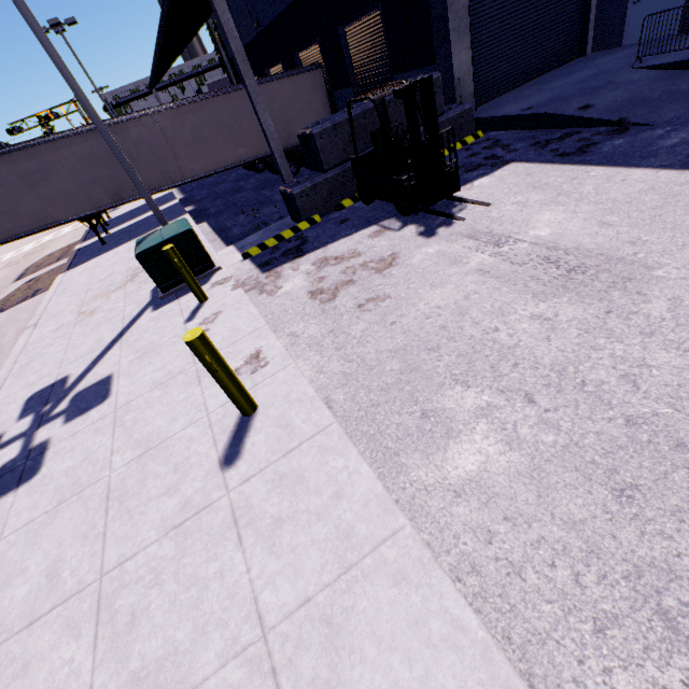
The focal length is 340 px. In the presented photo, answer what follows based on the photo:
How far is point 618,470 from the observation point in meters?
2.56

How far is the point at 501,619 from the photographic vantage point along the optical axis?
2150mm

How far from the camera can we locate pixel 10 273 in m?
18.5

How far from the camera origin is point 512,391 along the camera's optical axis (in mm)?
3344

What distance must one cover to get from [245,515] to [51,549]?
7.15 ft

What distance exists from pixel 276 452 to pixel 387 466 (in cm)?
114

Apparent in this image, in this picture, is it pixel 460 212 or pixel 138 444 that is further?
pixel 460 212

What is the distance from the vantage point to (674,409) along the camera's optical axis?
276 cm

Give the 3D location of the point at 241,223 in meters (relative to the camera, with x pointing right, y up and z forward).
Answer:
(-3.82, 4.50, 12.81)

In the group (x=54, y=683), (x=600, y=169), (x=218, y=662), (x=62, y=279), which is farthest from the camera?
(x=62, y=279)

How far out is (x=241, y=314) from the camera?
5.99 meters

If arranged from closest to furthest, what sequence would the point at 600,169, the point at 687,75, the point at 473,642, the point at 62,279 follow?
1. the point at 473,642
2. the point at 600,169
3. the point at 687,75
4. the point at 62,279

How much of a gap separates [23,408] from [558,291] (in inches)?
334

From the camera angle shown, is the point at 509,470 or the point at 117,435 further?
the point at 117,435

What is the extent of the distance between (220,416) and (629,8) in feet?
54.6

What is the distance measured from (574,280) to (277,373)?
388 centimetres

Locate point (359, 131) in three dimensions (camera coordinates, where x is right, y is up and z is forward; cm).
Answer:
(36, 531, 861)

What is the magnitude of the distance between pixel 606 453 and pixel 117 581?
4184 millimetres

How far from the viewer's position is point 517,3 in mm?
10219

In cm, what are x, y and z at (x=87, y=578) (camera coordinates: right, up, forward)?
(-231, -210, 310)

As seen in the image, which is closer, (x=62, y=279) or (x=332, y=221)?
(x=332, y=221)

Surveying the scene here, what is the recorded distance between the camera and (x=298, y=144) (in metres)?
16.5

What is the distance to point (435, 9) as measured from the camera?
9328 millimetres
